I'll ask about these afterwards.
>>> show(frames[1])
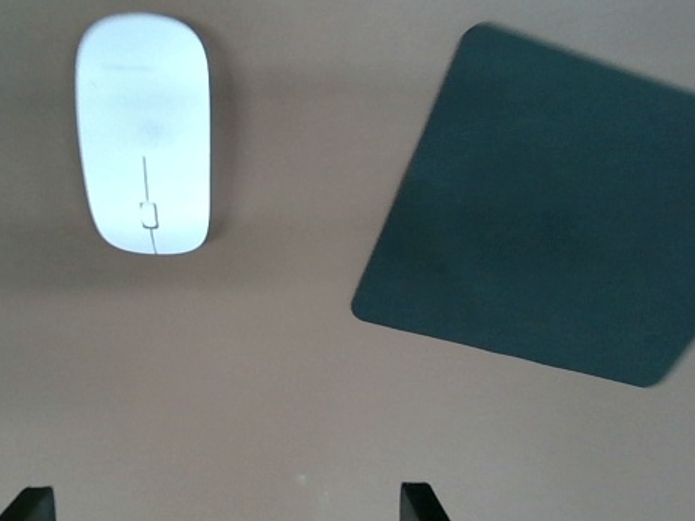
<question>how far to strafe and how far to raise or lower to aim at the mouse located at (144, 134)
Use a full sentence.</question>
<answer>The planar move that aligns the end effector with the mouse located at (144, 134) is 44 millimetres left and 116 millimetres up.</answer>
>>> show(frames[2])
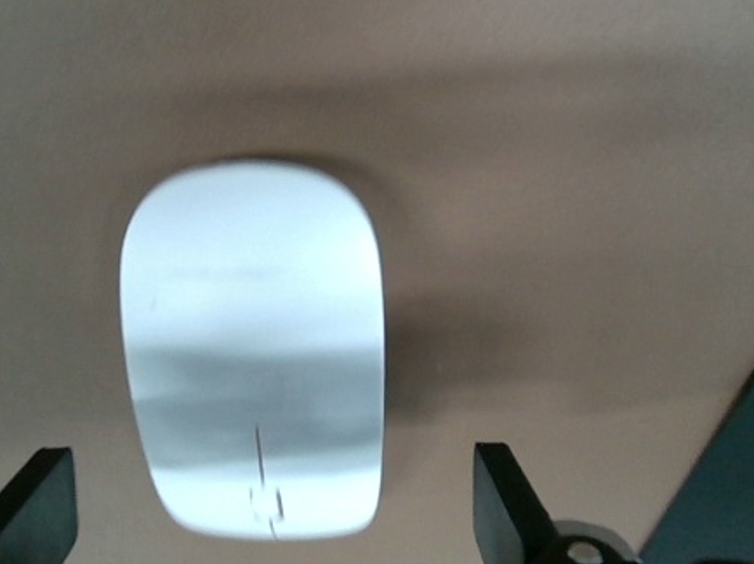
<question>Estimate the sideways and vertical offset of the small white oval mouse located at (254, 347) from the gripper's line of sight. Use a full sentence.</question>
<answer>For a straight-on approach to the small white oval mouse located at (254, 347), shift the end effector 4 millimetres left and 31 millimetres up.</answer>
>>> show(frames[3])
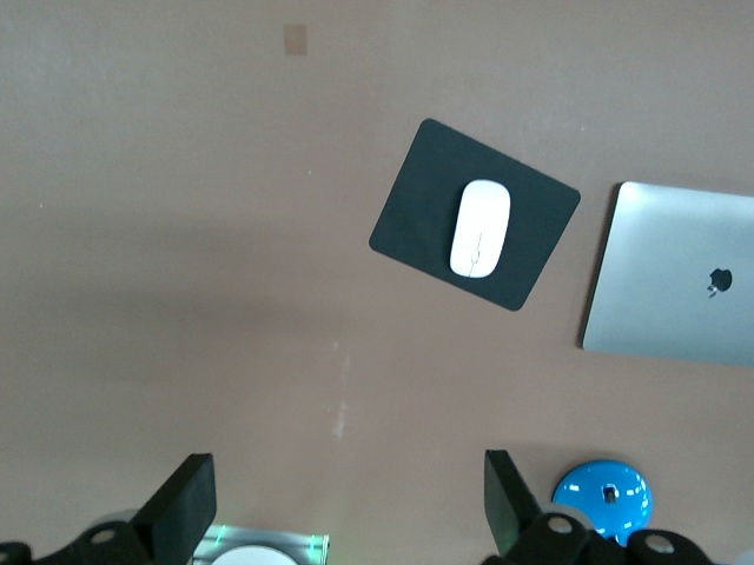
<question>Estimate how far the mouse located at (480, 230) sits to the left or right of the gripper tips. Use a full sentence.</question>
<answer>Measured left/right from the fingertips, the mouse located at (480, 230) sits 125 millimetres right.</answer>
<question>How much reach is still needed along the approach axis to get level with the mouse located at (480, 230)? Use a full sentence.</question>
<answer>The along-axis distance from the fingertips to the mouse located at (480, 230) works out to 375 millimetres.</answer>
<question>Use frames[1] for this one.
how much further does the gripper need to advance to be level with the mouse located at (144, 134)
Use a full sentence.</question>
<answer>Along where the gripper points, the separation between its tips and the mouse located at (144, 134) is 104 millimetres.</answer>
